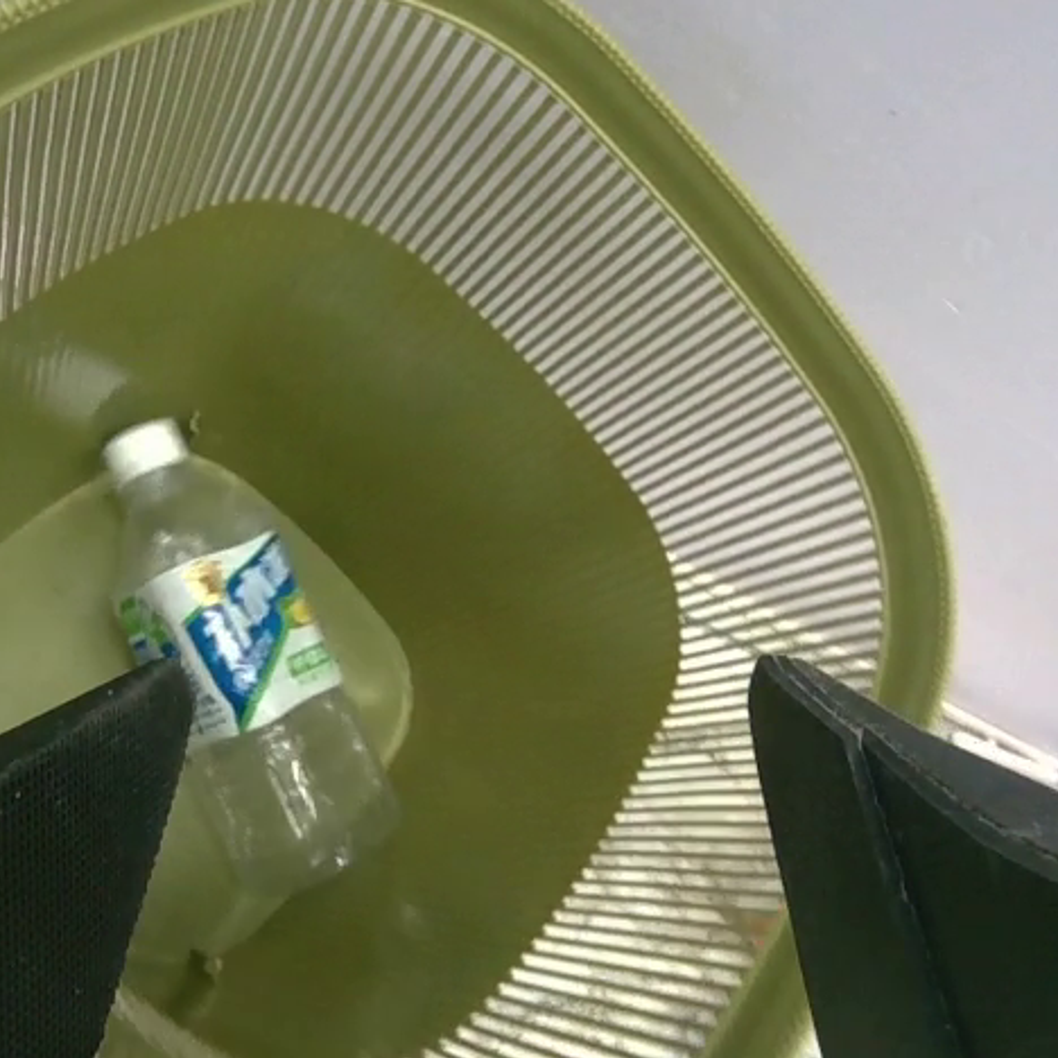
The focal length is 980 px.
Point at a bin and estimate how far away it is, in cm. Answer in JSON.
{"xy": [335, 224], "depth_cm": 30.4}
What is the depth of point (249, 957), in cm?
40.8
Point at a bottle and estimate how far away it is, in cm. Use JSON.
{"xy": [283, 778], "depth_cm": 41.4}
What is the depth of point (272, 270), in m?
0.320
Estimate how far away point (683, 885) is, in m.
0.560
